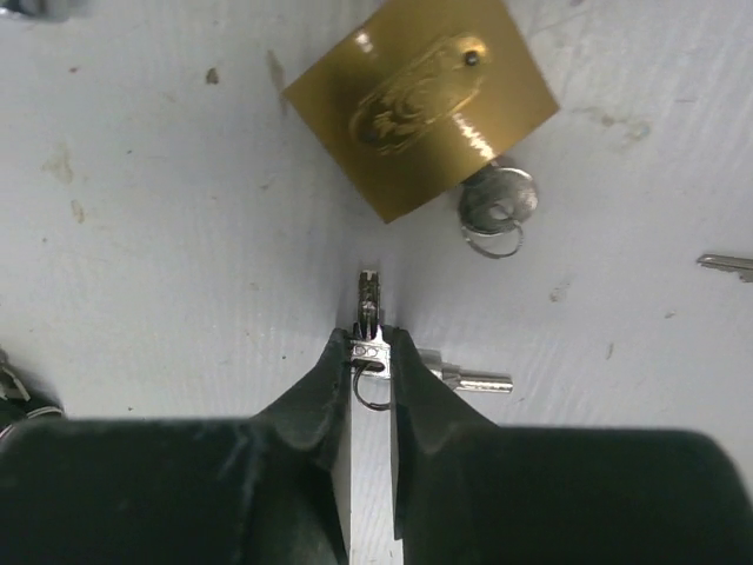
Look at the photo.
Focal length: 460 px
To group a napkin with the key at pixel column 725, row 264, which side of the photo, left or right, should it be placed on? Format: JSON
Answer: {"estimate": "right"}
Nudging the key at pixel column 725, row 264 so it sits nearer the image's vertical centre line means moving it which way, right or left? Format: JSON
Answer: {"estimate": "left"}
